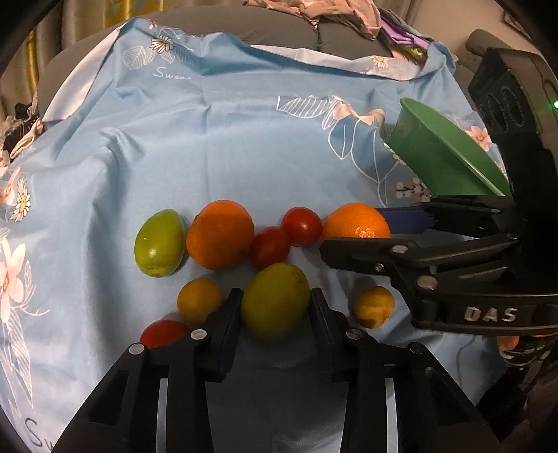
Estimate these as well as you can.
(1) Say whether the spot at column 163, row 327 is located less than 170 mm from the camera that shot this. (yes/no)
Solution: Yes.
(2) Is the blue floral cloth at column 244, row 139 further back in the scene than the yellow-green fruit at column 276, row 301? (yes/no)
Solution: Yes.
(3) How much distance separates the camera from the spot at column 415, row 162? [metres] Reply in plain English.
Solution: The distance from the camera to the spot at column 415, row 162 is 0.18 m.
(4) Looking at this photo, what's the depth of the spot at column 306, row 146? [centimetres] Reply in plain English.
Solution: The camera is separated from the spot at column 306, row 146 by 22 cm.
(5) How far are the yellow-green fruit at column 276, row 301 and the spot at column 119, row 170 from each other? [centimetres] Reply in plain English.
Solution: The yellow-green fruit at column 276, row 301 and the spot at column 119, row 170 are 18 cm apart.
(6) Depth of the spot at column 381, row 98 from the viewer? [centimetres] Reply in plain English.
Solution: The distance from the camera to the spot at column 381, row 98 is 34 cm.
